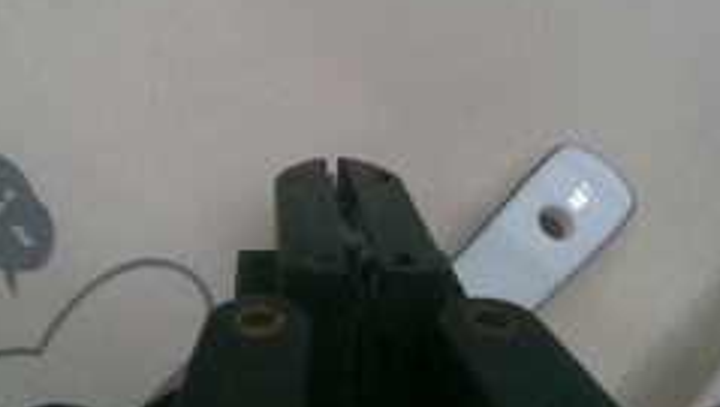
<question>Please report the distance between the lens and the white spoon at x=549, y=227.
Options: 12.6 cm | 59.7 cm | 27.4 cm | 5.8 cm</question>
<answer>12.6 cm</answer>
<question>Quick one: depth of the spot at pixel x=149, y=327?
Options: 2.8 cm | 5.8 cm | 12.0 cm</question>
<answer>12.0 cm</answer>
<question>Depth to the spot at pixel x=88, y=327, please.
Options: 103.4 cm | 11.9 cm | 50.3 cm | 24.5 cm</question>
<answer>11.9 cm</answer>
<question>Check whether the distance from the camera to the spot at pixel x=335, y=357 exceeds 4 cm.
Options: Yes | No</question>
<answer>Yes</answer>
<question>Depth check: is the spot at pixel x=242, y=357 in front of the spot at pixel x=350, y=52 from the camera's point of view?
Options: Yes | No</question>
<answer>Yes</answer>
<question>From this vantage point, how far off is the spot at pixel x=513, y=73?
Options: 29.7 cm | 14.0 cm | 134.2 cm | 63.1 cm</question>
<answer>14.0 cm</answer>
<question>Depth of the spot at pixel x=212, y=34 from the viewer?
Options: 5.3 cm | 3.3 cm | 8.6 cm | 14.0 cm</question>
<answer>14.0 cm</answer>
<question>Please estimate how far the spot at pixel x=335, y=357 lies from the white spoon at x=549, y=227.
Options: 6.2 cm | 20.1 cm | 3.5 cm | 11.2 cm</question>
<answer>6.2 cm</answer>
